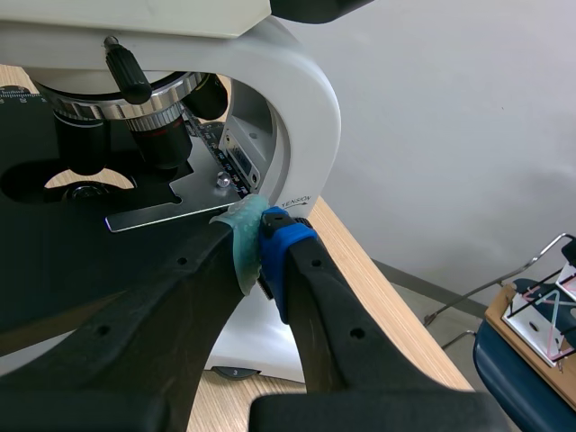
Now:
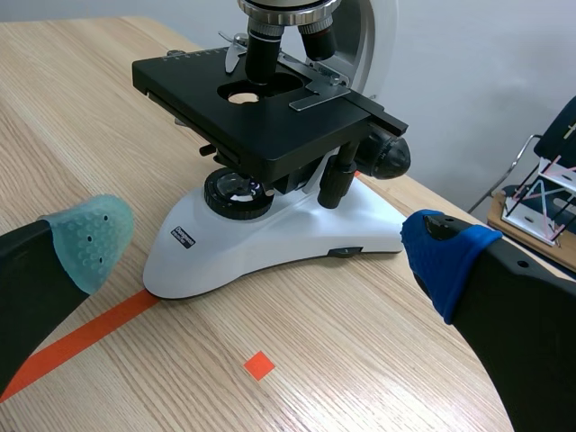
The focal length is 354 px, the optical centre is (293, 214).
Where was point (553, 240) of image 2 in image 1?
[554, 361]
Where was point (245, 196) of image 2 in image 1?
hidden
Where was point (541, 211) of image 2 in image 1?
[550, 321]
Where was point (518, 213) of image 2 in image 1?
[524, 317]
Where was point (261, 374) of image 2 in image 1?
out of view
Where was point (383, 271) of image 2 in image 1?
hidden
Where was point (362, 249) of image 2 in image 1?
[260, 373]
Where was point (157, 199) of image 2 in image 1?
hidden
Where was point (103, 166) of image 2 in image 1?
hidden
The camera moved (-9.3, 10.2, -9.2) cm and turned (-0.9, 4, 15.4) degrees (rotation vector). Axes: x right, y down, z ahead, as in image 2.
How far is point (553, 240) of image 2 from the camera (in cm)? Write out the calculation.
In image 1: (554, 361)
Lens distortion: small
Without the rotation = (554, 361) rotated by (0.9, -4, -15.4) degrees = (543, 280)
Disparity in y = 280 - 240 = 40 px
Pixels from centre = 280 - 214 = 66 px
Depth = (focal length * move down - pixels from centre * move ahead) / disparity = (354 * 10.2 - 66 * (-9.2)) / 40 = (3610.8 - (-607.2)) / 40 = 4218 / 40 = 105.5 cm
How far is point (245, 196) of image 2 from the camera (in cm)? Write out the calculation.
In image 1: hidden, so can't triangulate
Depth by eye: about 31.9 cm
